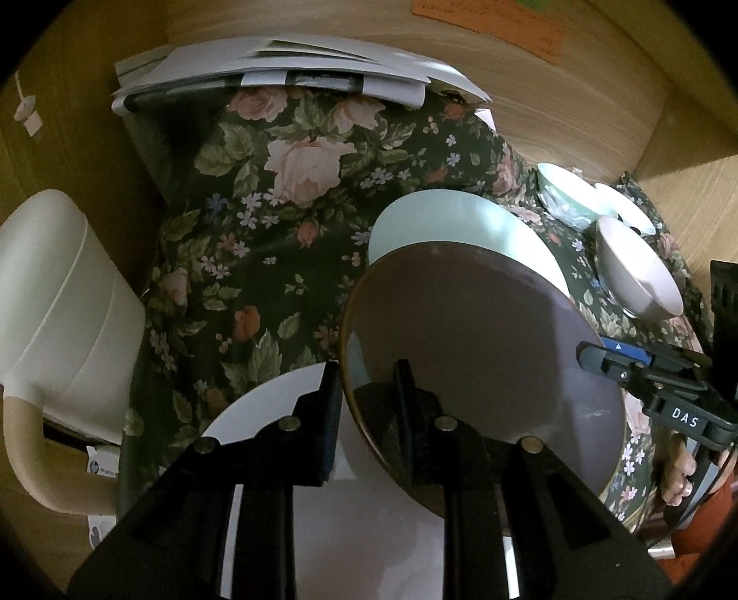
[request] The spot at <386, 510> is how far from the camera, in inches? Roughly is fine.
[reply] 5in
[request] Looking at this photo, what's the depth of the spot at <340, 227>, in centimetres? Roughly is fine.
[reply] 23cm
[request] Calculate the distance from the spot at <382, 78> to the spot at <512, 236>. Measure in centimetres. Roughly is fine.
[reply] 20cm
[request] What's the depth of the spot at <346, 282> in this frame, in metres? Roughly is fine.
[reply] 0.20m
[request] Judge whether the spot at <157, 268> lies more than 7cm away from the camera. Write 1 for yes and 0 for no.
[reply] 1
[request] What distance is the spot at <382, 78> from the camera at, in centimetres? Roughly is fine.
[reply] 13cm
